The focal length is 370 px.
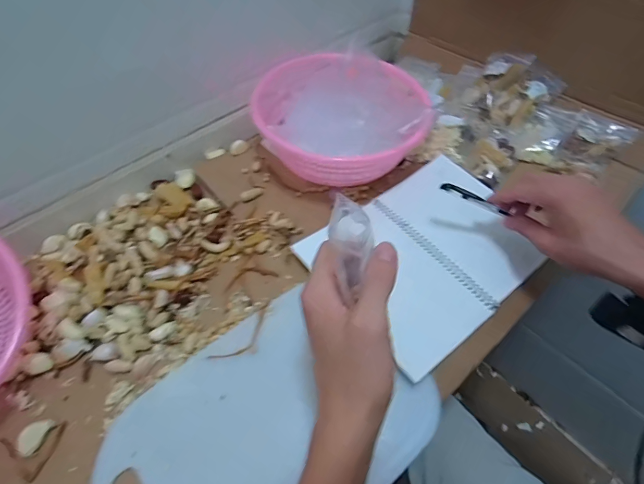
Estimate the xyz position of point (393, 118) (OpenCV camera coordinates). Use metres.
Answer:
(0.099, -0.172, 0.514)

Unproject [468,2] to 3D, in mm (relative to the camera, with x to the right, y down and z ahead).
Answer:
(237, -386, 595)

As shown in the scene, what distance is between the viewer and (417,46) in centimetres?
71.2

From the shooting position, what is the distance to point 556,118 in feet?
1.945

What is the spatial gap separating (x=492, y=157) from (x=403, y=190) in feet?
0.503

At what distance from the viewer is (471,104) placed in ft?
1.934

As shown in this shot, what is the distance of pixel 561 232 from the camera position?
1.213 feet

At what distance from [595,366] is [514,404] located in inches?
12.34

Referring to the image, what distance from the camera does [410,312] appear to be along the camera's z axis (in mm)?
431

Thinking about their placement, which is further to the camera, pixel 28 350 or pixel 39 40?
pixel 39 40

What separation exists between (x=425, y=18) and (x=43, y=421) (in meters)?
0.811

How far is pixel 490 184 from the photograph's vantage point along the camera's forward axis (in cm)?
54.2

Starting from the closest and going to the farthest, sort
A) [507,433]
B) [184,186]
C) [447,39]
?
[184,186] → [447,39] → [507,433]

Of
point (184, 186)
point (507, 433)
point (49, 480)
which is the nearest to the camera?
point (49, 480)

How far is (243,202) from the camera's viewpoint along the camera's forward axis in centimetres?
52.9

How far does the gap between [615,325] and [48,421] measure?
579 mm

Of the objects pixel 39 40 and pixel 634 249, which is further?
pixel 39 40

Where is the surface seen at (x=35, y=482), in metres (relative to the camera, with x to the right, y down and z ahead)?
(-0.264, 0.222, 0.340)

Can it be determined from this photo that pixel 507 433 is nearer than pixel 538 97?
No

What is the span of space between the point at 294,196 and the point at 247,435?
1.028ft

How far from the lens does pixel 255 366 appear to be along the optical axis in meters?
0.388

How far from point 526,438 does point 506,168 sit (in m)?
0.887

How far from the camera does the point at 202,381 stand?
38.0cm
